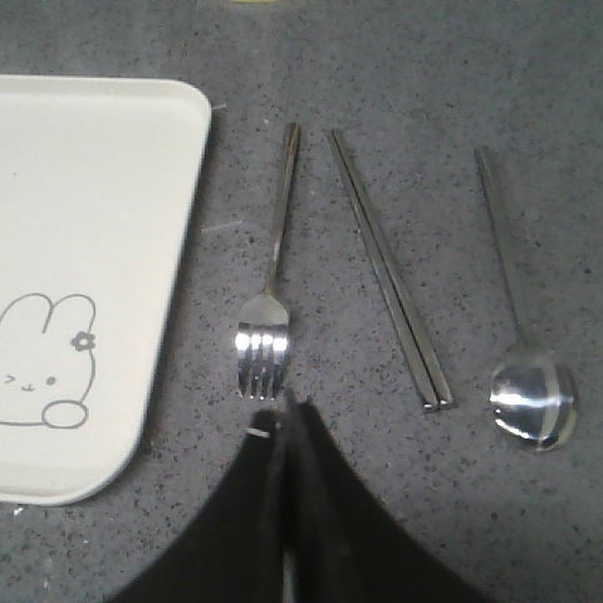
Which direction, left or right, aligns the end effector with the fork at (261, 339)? From what I can see, left.
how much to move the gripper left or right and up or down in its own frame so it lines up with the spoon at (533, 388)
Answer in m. The gripper should go 0.110 m right and 0.069 m down.
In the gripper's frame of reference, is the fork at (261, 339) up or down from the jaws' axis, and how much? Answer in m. For the arm to point straight at the fork at (261, 339), its up/down shift in the gripper's frame is 0.058 m down.
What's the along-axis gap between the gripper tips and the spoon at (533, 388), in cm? 14.7 cm from the fingertips.
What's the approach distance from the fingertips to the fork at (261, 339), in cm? Something like 17.3 cm.
